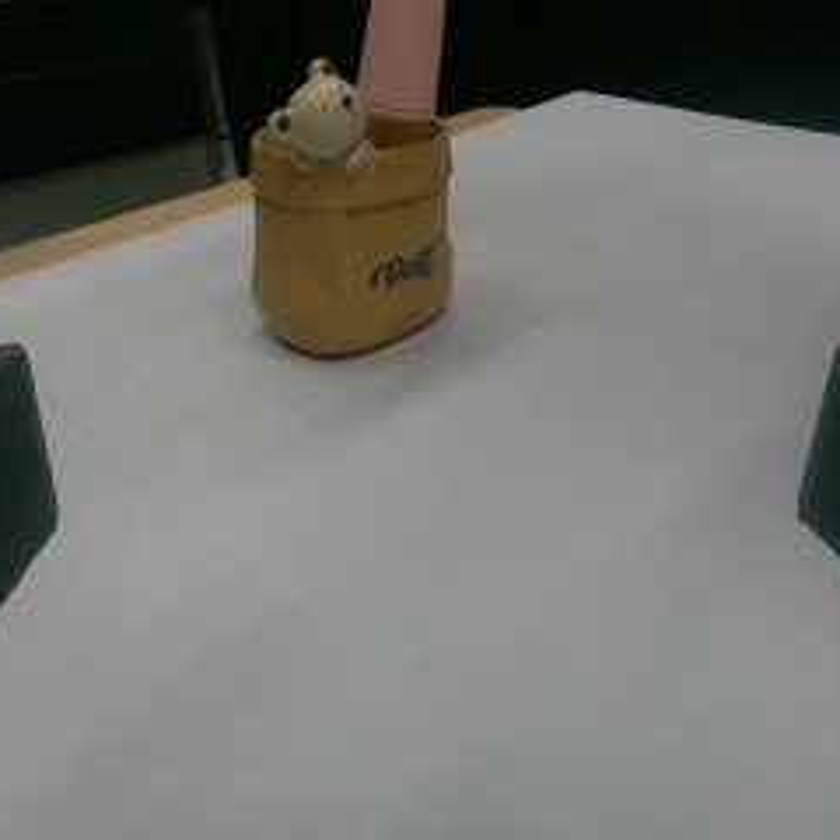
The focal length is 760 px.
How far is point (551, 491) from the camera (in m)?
0.232
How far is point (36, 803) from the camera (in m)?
0.157
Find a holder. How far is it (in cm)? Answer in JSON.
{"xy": [351, 239], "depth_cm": 27.6}
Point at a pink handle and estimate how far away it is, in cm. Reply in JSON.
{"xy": [400, 54], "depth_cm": 27.4}
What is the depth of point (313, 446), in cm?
25.6
